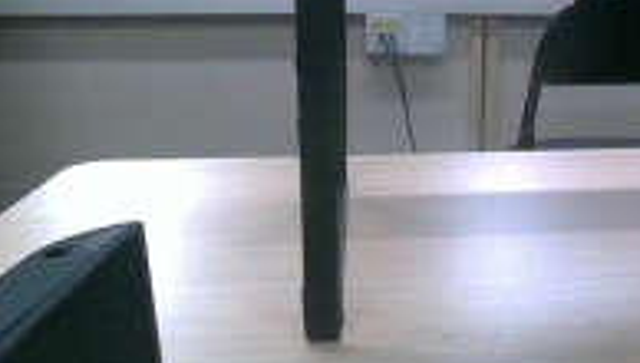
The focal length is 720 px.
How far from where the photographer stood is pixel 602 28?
38.95 inches

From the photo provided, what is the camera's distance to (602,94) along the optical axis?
1462 mm

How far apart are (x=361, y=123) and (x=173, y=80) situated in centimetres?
39.4

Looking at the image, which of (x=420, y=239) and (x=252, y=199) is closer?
(x=420, y=239)

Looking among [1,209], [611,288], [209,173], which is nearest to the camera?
[611,288]

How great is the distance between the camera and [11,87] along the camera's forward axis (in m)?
1.536

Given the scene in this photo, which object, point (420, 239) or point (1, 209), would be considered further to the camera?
point (1, 209)

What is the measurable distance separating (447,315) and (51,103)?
1385 millimetres

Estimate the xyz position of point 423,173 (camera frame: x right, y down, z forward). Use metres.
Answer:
(0.074, -0.006, 0.507)

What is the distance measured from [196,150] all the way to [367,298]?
4.205 ft

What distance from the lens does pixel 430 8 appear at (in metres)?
1.486

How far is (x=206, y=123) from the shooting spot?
1557 mm

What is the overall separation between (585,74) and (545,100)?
0.443 meters

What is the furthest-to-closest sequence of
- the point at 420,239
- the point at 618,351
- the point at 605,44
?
the point at 605,44 > the point at 420,239 > the point at 618,351

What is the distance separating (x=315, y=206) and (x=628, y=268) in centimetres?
17.1

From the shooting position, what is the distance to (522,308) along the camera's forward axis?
305mm

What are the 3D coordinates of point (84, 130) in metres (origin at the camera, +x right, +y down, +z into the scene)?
(-0.473, -0.103, 1.557)

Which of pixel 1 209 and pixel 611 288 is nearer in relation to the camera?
pixel 611 288

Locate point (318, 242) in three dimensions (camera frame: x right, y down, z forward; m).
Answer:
(0.000, 0.023, 0.277)

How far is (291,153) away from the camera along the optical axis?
1571 mm

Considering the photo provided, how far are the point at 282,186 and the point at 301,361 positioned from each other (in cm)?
22.6

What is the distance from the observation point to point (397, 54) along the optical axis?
1514 mm

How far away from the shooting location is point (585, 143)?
1.374 metres
